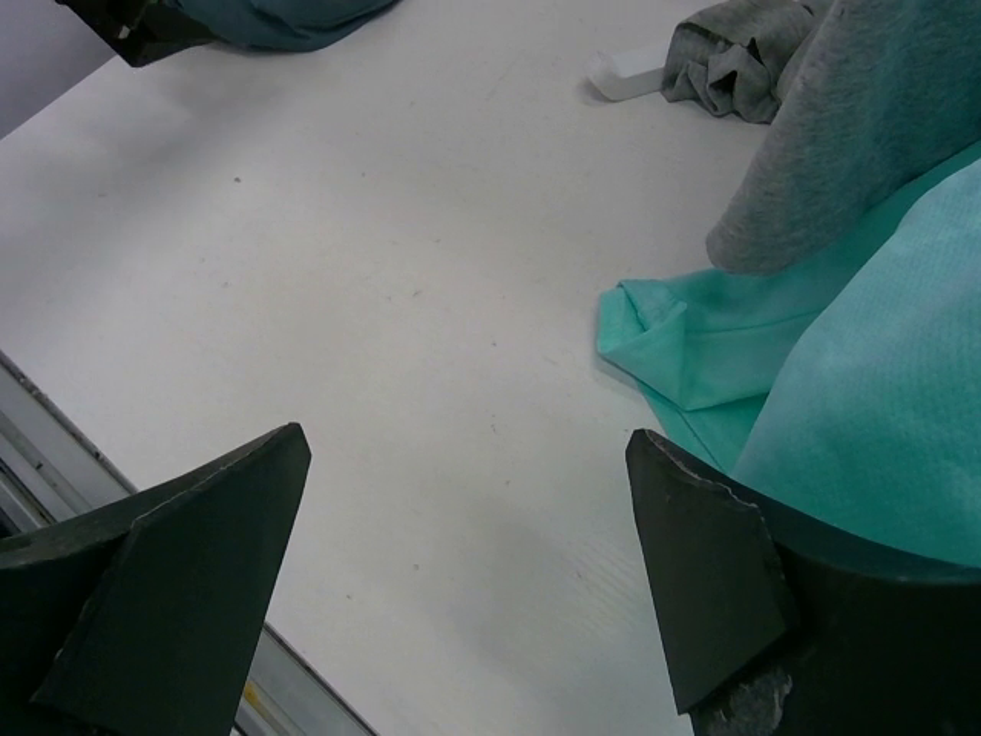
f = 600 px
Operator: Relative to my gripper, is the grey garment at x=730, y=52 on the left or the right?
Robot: Right
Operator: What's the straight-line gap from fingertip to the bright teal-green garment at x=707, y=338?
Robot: Around 23.9 centimeters
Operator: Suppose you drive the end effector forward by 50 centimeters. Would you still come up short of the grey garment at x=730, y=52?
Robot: Nope
